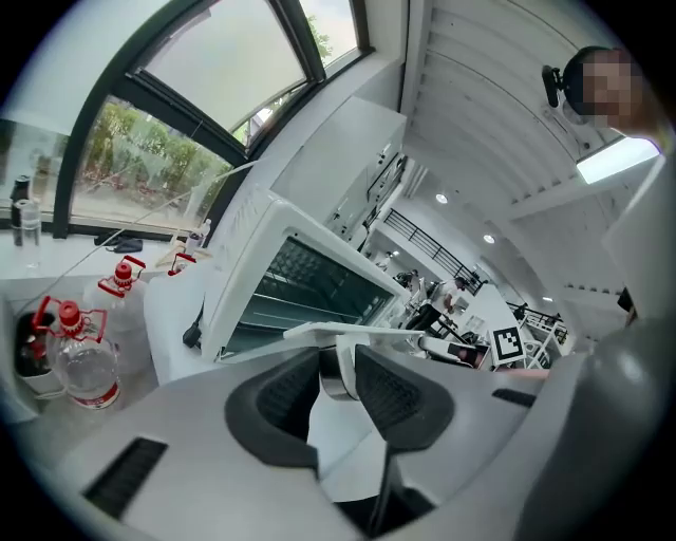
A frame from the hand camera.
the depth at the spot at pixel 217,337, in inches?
7.1 inches
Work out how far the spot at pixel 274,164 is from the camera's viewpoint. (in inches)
34.4 inches
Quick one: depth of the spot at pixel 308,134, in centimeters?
82.8 centimeters
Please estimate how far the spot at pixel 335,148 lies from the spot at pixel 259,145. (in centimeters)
52.4 centimeters
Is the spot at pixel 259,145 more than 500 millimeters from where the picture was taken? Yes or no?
yes
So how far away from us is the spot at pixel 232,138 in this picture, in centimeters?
68.6 centimeters
